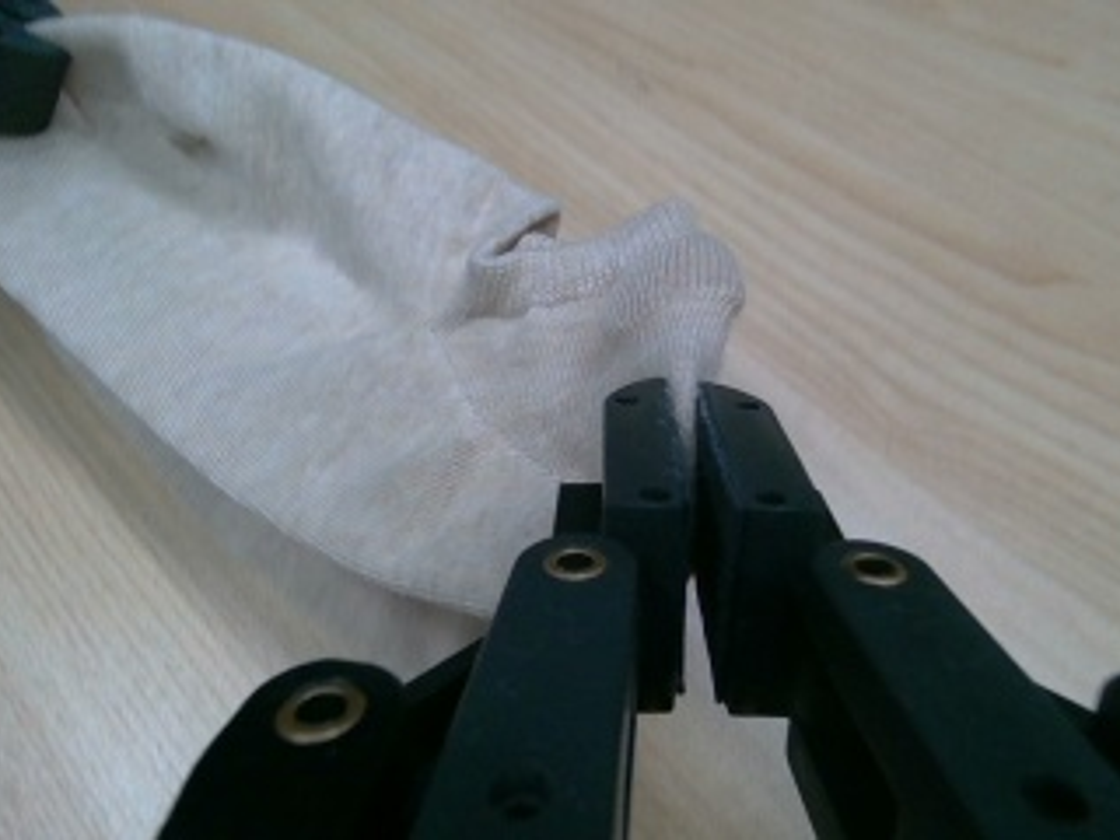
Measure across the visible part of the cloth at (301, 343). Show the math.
True span: about 8.9 cm
Endpoints: (233, 527), (388, 114)
Apparent span = sqrt((388 - 233)^2 + (527 - 114)^2) = 441 px
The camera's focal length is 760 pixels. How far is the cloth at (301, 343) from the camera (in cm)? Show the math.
Depth = focal length * true span / apparent span = 760 * 8.9 / 441 = 15.3 cm
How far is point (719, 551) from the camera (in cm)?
8.2
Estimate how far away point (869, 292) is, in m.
0.194
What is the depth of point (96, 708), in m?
0.135
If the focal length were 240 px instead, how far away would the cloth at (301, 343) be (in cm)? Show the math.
Depth = focal length * true span / apparent span = 240 * 8.9 / 441 = 4.8 cm
